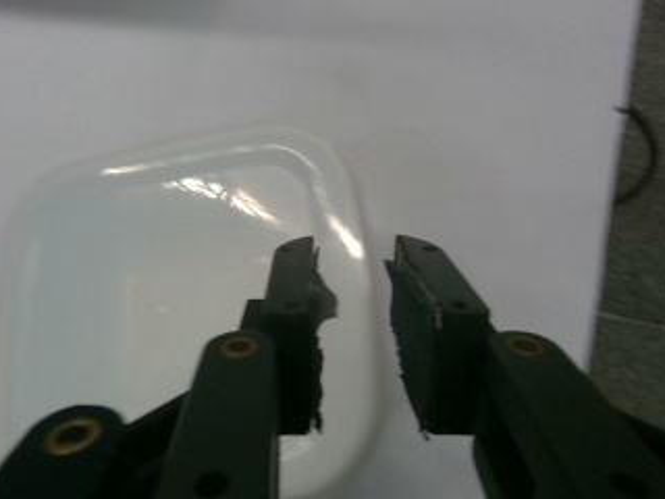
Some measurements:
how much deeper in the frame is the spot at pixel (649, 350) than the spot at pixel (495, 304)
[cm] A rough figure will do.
73 cm farther.
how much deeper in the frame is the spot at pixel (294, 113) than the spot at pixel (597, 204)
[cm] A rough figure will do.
3 cm farther.
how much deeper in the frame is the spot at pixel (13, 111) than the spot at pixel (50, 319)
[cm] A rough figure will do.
4 cm farther.
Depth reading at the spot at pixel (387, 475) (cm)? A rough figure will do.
Maybe 18 cm.
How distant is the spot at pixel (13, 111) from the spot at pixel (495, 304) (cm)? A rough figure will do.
~28 cm
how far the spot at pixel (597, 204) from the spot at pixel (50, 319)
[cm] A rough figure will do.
About 25 cm, straight-line.
